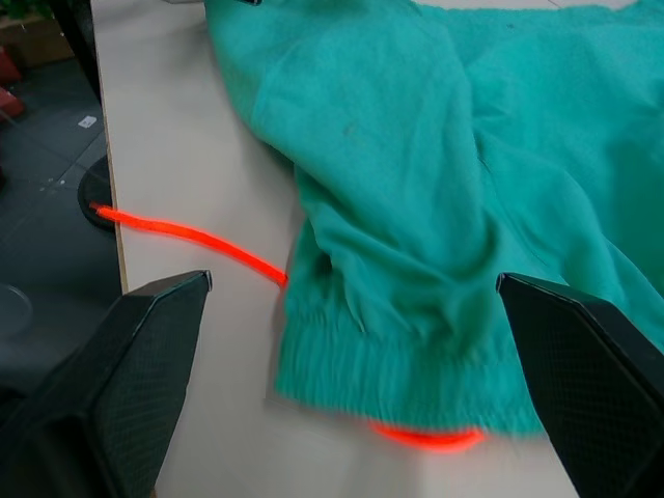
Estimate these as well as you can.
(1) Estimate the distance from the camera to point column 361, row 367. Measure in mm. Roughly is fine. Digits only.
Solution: 142
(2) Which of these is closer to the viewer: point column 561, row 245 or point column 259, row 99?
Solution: point column 561, row 245
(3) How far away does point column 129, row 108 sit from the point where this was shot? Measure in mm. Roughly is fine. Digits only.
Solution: 264
